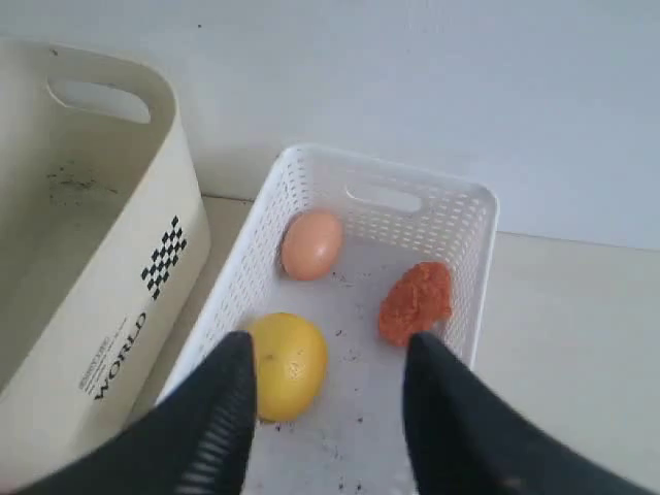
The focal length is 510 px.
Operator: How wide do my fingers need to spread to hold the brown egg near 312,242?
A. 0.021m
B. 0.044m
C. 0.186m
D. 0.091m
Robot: B.
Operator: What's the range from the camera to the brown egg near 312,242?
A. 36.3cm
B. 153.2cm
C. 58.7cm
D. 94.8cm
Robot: A.
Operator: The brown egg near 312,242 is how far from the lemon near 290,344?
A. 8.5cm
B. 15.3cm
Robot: A.
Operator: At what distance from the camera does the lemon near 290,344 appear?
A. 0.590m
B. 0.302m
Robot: B.
